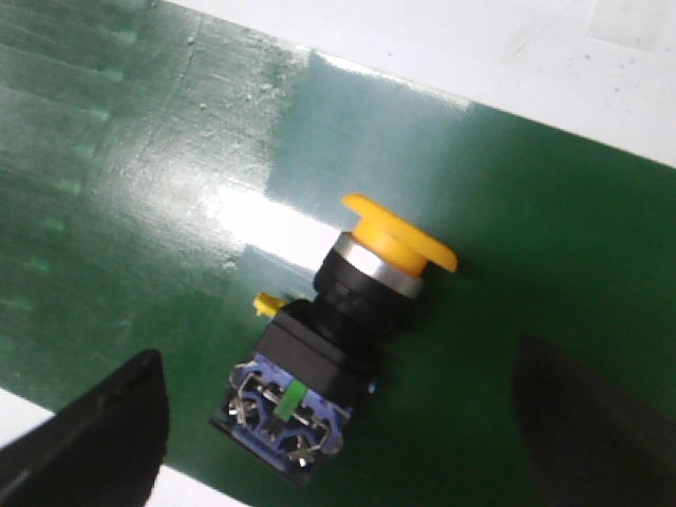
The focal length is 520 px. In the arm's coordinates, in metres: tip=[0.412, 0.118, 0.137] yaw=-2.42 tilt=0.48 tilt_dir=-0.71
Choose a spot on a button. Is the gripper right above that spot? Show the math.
Button: pixel (338, 332)
Where the gripper would land: (354, 369)
Offset right in the image: about -0.004 m
Offset up in the image: about 0.009 m
Image right, in the arm's axes = (cos(yaw), sin(yaw)) = (cos(-2.42), sin(-2.42)) = (-0.751, -0.661)
Image up, in the arm's axes = (-sin(yaw), cos(yaw)) = (0.661, -0.751)
Move = offset right * image right + offset up * image up = -0.004 * (-0.751, -0.661) + 0.009 * (0.661, -0.751) = (0.009, -0.004) m
New position = tip + move = (0.412, 0.118) + (0.009, -0.004) = (0.421, 0.114) m
Length of the move = sqrt(0.009^2 + (-0.004)^2) = 0.010 m
Lined up (within 0.02 m)? 0.010 < 0.02, so yes
